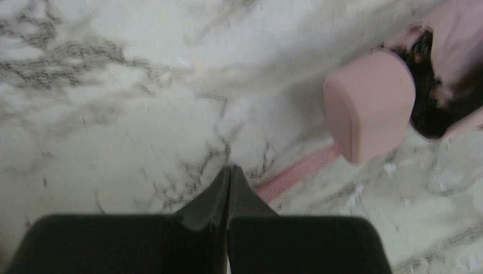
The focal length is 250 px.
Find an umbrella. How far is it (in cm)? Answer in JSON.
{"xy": [371, 112], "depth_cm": 9.1}
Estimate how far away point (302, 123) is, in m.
0.144
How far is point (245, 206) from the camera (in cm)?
8.5
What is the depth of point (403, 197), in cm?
15.6
